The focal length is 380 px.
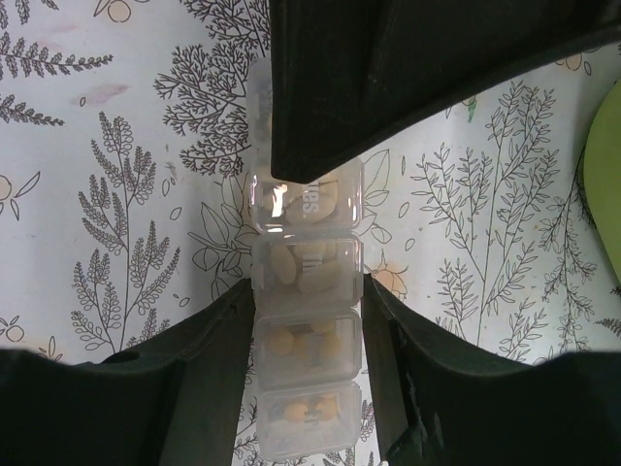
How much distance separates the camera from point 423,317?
101 millimetres

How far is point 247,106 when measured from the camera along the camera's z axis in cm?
14.4

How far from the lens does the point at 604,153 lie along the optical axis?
0.16m

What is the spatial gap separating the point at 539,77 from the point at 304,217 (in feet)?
0.42

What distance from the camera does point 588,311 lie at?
0.647ft

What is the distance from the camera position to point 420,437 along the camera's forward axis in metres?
0.07

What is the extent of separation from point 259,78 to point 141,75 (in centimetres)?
4.2

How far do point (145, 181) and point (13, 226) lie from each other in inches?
1.84

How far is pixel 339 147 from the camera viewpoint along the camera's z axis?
0.10m

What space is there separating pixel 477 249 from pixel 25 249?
183 mm

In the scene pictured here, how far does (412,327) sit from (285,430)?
0.255 ft

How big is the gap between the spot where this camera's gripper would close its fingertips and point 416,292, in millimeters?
54

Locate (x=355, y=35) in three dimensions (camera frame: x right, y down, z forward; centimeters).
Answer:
(1.0, -4.4, 8.3)

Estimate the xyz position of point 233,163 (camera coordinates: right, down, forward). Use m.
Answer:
(-0.030, -0.028, 0.145)

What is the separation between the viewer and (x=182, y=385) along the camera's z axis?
0.07 meters

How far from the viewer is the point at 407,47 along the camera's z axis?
0.08m

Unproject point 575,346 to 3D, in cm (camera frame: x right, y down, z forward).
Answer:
(13.9, 5.7, 19.8)

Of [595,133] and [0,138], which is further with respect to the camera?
[595,133]

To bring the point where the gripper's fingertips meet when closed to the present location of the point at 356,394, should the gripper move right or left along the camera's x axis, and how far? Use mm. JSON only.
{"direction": "right", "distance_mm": 19}

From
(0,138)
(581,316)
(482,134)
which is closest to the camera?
(0,138)

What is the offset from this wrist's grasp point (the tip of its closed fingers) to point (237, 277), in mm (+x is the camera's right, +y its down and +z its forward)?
(-28, -3, 2)

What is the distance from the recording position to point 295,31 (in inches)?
3.22

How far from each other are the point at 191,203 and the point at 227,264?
0.03 meters

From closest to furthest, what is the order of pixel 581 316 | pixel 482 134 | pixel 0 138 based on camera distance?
1. pixel 0 138
2. pixel 482 134
3. pixel 581 316

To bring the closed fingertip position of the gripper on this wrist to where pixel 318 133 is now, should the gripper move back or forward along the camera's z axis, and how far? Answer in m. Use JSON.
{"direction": "back", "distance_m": 0.048}
